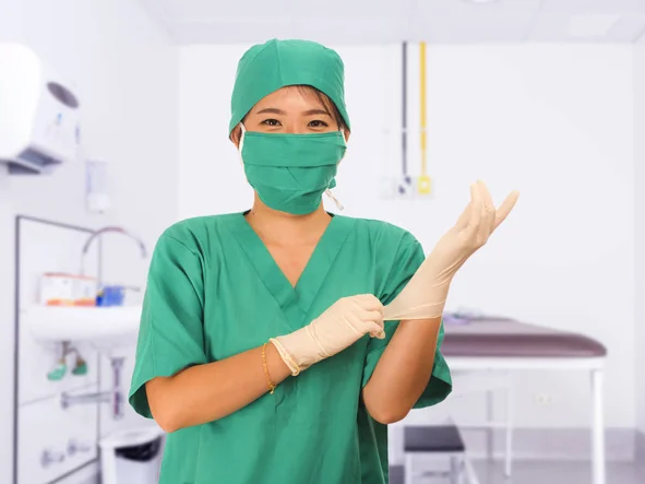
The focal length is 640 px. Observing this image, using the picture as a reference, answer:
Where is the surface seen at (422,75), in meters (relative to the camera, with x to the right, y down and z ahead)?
(0.62, -1.02, 3.94)

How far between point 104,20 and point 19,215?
117cm

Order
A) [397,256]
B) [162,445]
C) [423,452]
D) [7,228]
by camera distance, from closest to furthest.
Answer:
[397,256]
[7,228]
[423,452]
[162,445]

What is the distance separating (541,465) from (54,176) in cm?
294

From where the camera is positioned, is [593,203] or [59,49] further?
[593,203]

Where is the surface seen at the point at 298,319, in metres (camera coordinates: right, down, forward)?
(-0.03, 0.11, 0.90)

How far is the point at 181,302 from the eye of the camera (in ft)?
2.88

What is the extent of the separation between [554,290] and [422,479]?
1.40 meters

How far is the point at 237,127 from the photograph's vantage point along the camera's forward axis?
37.2 inches

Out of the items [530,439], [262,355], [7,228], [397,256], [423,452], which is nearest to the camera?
[262,355]

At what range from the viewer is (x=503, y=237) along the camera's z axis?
3825mm

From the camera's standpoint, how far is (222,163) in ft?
13.0

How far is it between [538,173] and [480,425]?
1531mm

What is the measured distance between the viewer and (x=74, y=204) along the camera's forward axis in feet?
8.44

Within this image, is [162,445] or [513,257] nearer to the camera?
[162,445]

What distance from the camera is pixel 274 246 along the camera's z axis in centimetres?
96

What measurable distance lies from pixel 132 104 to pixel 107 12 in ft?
1.51

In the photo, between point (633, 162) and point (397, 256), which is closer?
point (397, 256)

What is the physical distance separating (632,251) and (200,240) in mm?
3505

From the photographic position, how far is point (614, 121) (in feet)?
12.6

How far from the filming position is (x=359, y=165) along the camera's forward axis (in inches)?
156

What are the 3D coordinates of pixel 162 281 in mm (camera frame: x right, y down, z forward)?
(-216, 53, 865)

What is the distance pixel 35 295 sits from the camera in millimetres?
2257
